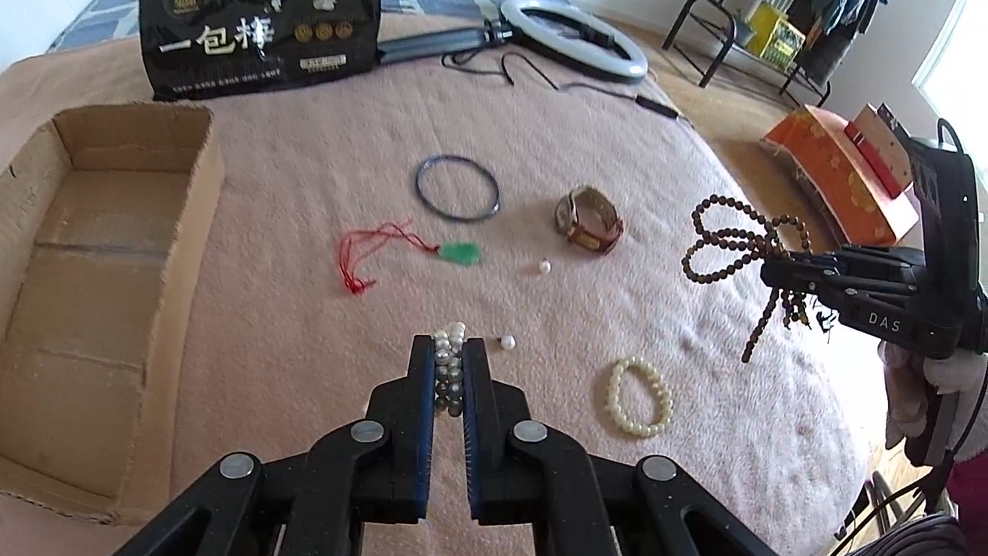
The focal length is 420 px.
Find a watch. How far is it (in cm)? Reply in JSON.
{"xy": [588, 219], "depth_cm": 34.7}
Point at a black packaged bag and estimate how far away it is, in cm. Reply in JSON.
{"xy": [260, 18], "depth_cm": 32.2}
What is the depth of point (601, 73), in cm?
52.5
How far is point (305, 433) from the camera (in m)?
0.20
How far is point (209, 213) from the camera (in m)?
0.25
